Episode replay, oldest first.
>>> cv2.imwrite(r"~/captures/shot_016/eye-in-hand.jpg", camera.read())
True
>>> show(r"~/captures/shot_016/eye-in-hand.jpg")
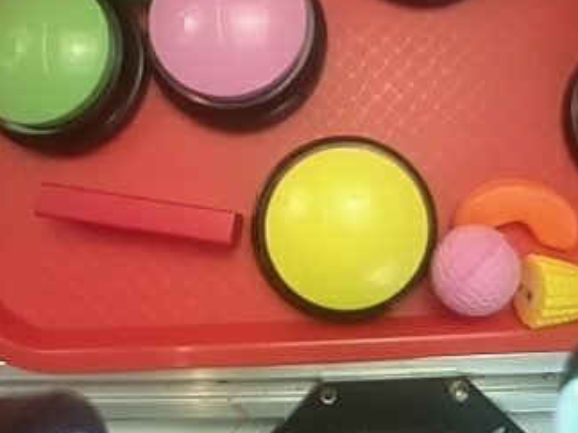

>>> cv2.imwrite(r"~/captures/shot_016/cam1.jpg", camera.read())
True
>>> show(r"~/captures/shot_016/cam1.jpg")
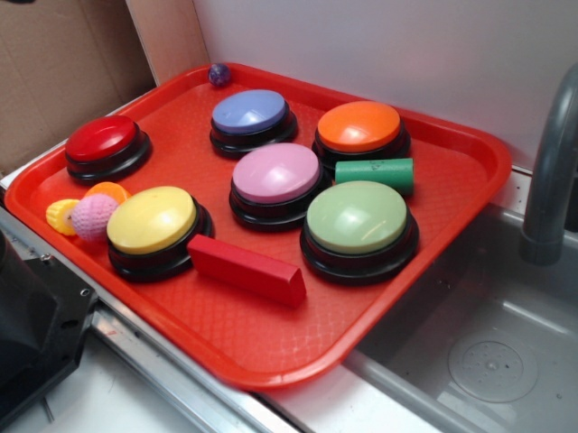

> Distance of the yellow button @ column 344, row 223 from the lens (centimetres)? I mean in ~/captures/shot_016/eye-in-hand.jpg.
That's 24.5 cm.
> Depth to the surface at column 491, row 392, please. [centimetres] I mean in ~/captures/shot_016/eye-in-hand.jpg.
Somewhere near 26.3 cm.
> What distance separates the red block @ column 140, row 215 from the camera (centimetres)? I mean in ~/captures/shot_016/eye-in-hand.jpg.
About 27.0 cm.
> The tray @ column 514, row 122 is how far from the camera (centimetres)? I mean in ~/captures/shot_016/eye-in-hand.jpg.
Depth: 27.7 cm.
